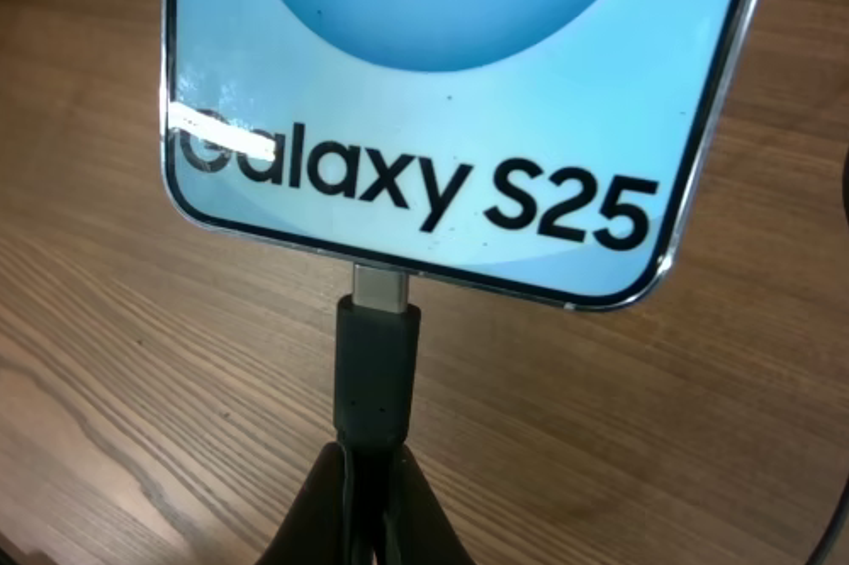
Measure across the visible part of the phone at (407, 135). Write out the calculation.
Physical span ≈ 6.8 cm
Opposite edges: (162, 135), (710, 135)
Span in pixels = 710 - 162 = 548 px
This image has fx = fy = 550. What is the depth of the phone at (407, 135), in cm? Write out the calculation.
Distance = focal length * physical span / span in pixels = 550 * 6.8 / 548 = 6.8 cm
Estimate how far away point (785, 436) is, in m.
0.303
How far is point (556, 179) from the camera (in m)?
0.063
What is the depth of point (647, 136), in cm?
6.0
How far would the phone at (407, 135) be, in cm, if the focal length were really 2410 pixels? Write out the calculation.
Distance = focal length * physical span / span in pixels = 2410 * 6.8 / 548 = 29.9 cm
